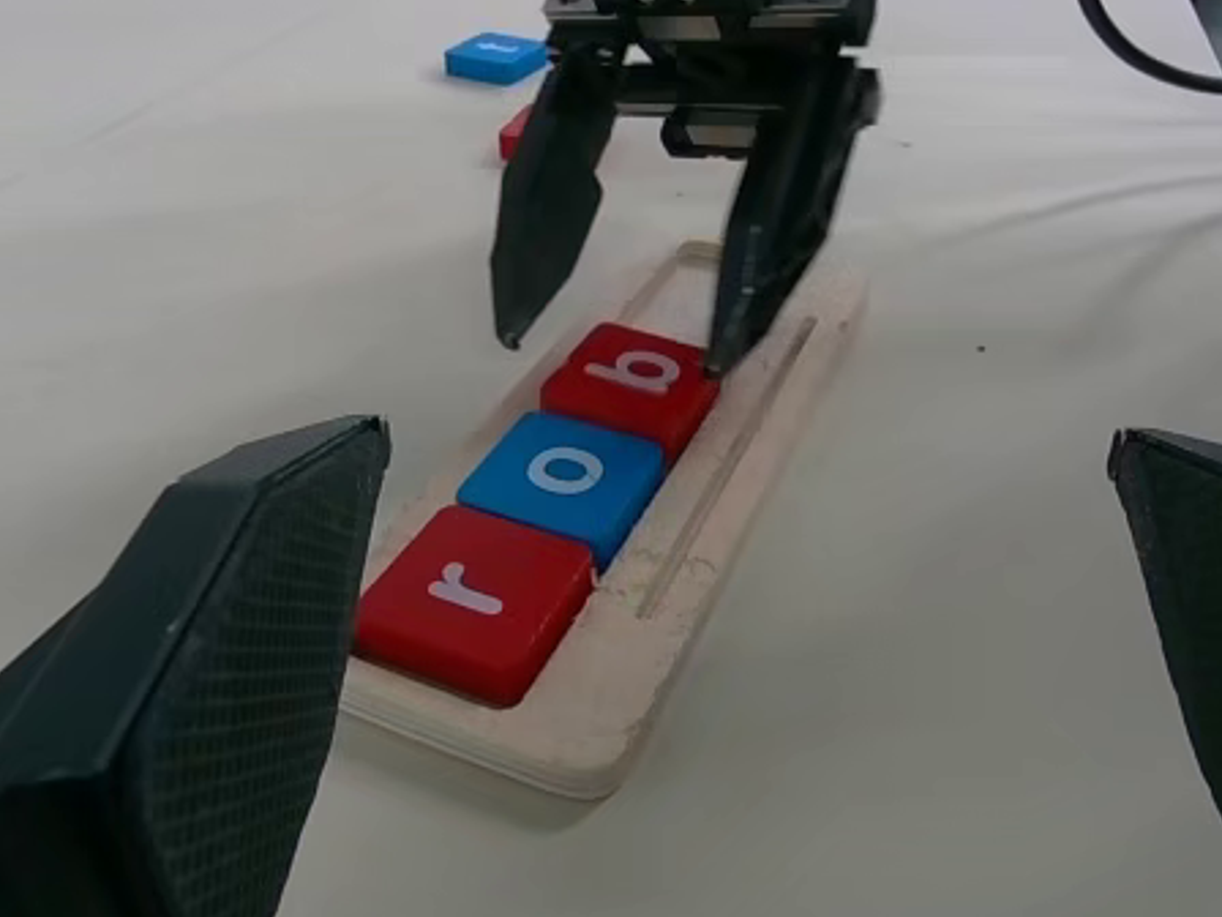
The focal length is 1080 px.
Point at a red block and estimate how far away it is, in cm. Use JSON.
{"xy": [473, 607], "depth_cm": 16.0}
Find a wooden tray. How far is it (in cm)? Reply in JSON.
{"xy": [571, 740], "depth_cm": 14.6}
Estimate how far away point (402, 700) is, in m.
0.149
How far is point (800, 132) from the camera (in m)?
0.207
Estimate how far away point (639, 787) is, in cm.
15.0
